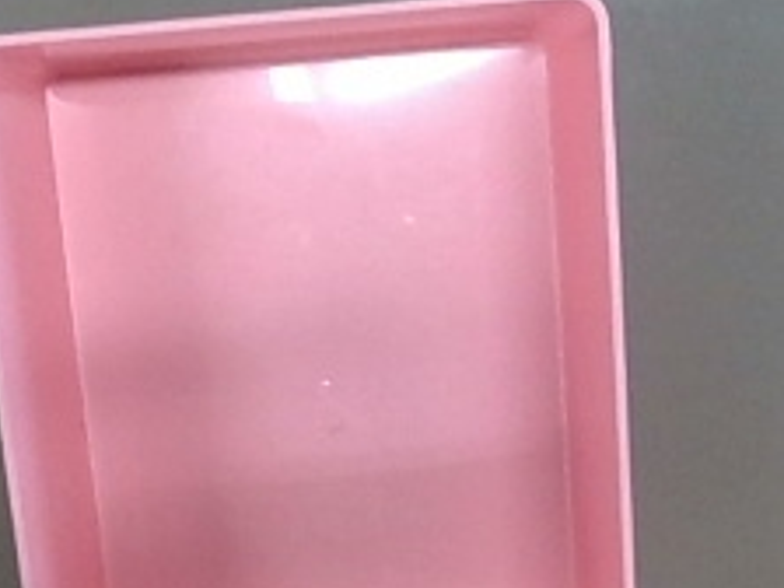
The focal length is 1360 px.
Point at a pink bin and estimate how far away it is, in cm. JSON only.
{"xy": [316, 390], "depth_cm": 61.8}
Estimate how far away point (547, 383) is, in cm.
61.7
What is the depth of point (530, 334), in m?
0.612
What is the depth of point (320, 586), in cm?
63.8
